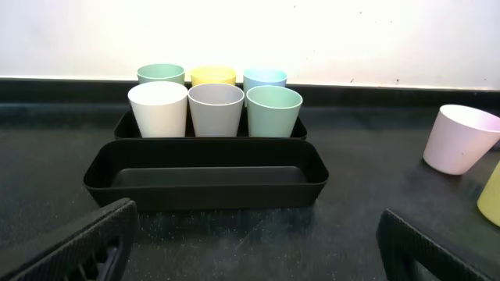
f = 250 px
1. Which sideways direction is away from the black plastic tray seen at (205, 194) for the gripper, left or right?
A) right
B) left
A)
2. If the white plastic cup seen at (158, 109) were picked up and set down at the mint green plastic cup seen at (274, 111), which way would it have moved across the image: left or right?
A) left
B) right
B)
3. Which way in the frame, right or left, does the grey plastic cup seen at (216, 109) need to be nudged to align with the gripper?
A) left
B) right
B)
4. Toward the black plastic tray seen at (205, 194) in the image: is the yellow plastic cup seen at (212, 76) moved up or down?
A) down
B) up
A)
